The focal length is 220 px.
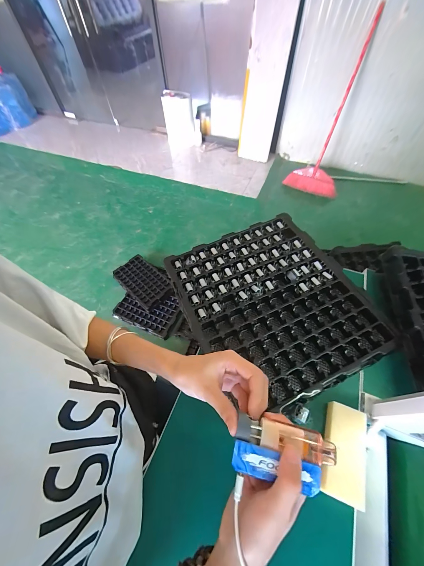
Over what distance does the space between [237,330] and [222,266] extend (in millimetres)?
165

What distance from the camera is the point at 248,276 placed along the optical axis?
0.51 m

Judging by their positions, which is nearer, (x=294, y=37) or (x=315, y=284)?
(x=315, y=284)

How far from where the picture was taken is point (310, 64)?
1.52 m

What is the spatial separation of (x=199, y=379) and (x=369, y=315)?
15.14 inches

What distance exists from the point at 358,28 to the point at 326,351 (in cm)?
204.7

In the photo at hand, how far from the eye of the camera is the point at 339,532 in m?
0.30

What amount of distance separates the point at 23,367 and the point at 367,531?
1.573 feet

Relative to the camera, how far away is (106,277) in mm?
1473

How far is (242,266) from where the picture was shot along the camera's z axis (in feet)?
1.74

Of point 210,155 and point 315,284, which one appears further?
point 210,155

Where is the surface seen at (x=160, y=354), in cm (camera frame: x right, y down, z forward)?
(-7.0, 9.8, 30.3)

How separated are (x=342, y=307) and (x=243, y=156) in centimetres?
235.8

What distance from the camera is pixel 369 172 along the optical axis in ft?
7.06

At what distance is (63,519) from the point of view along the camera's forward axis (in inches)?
7.22

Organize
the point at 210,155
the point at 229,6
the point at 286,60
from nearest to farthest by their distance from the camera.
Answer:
the point at 229,6 < the point at 286,60 < the point at 210,155

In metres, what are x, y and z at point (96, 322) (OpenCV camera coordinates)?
(-0.190, 0.065, 0.364)

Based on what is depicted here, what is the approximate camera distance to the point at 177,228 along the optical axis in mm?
1823

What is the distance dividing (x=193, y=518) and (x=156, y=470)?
0.08 meters

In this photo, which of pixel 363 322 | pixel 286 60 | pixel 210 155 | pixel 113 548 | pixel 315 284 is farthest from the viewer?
pixel 210 155

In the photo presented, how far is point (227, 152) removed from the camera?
245.9cm

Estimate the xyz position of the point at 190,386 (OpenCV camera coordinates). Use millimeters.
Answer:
(-26, 121, 258)

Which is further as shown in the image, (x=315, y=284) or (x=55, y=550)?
(x=315, y=284)
